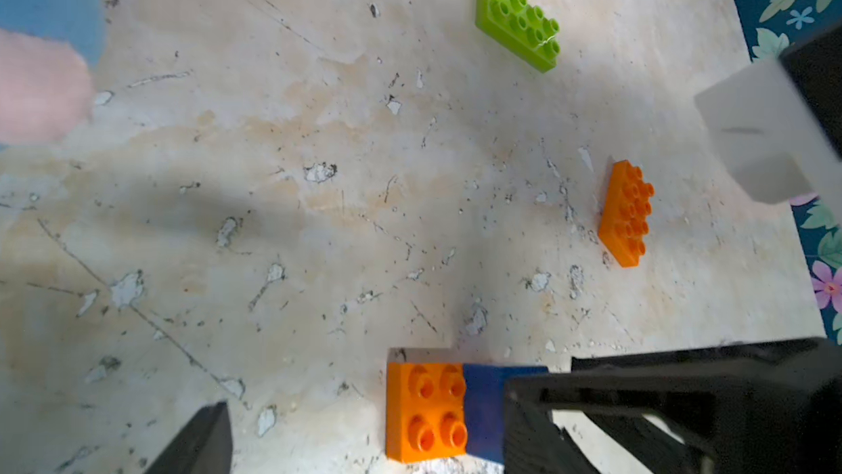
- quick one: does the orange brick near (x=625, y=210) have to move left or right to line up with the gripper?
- Left
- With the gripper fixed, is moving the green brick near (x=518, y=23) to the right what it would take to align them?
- No
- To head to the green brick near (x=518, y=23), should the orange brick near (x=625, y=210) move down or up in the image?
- Up
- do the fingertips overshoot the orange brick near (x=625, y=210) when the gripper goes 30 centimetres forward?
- Yes
